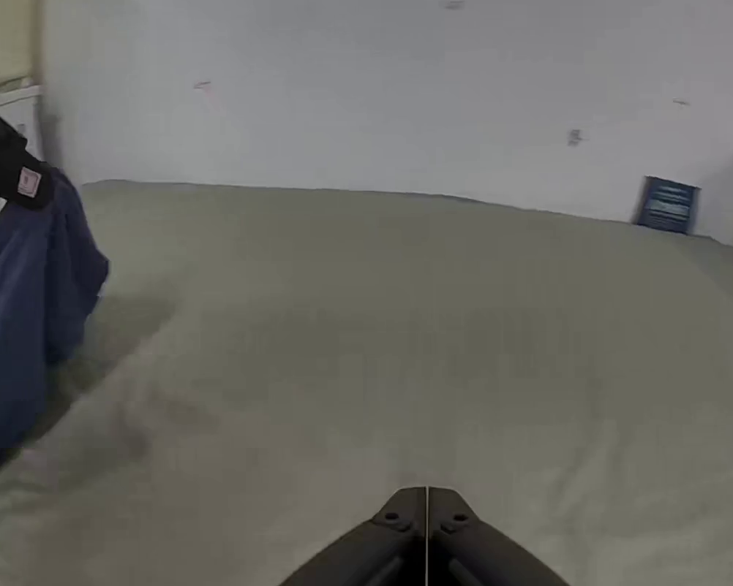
Question: If you measured straight from the spot at pixel column 689, row 223 to the spot at pixel column 398, row 435 with a ruler, what would you get? Round it.
Answer: 43 in.

Question: Is the spot at pixel column 689, row 223 or the spot at pixel column 333, row 367 the nearer one?
Answer: The spot at pixel column 333, row 367.

Question: Quick one: depth of the spot at pixel column 398, row 435? Round it.
Answer: 13 in.

Question: depth of the spot at pixel column 635, row 237
Round it.
Answer: 33 in.

Question: Tell me the distance between the camera and the spot at pixel column 284, row 112. Round it.
Answer: 39 in.

Question: Can you tell how far the spot at pixel column 166, row 479 is from the camera? Round it.
Answer: 11 in.

